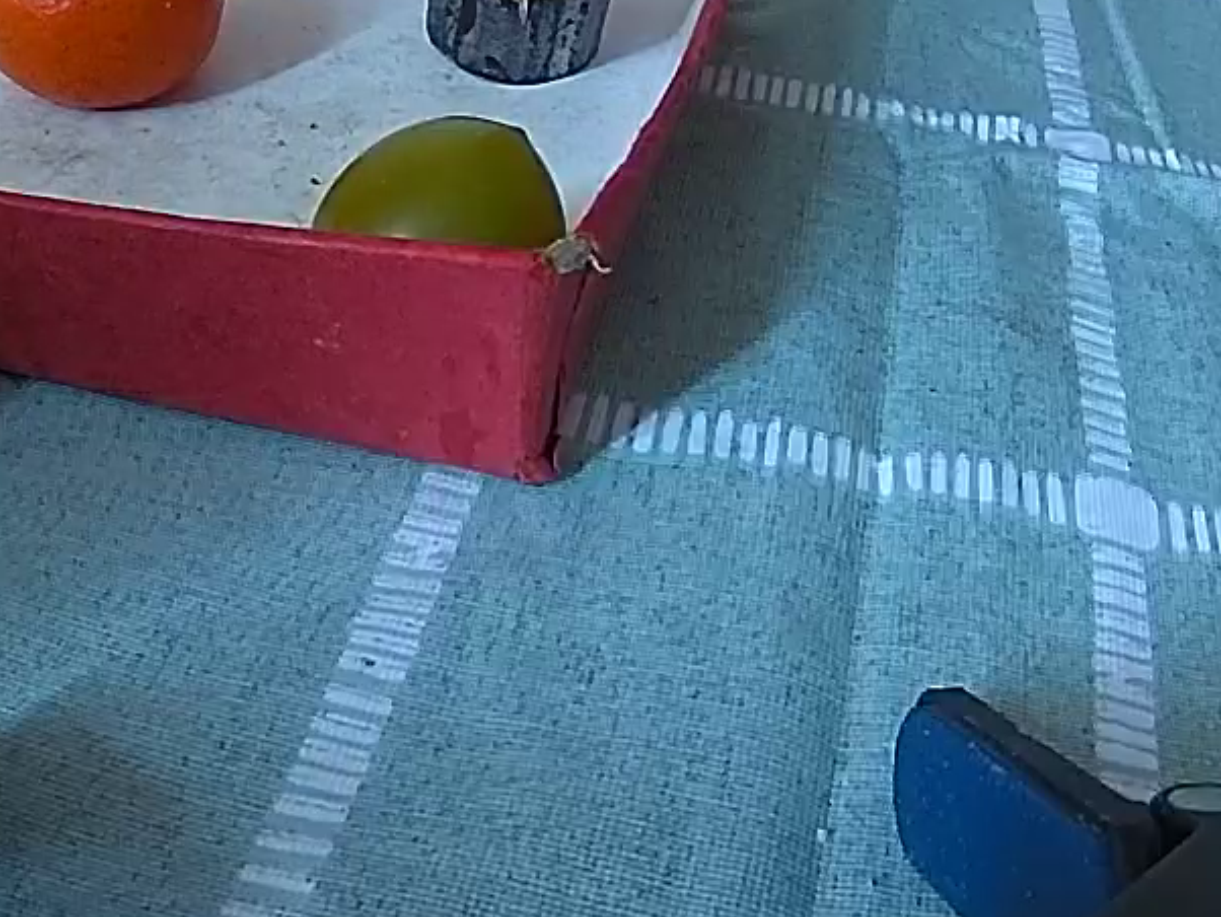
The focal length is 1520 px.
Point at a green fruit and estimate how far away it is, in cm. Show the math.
Pixel: (439, 181)
Opposite edges: (346, 168), (556, 189)
Size in the image = √((556 - 346)² + (189 - 168)²) = 211 px
True size ≈ 2.8 cm
Distance = focal length × true size / size in the image = 1520 × 2.8 / 211 = 20.2 cm
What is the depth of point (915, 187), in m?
0.259
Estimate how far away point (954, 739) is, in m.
0.124
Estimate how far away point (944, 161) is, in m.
0.267
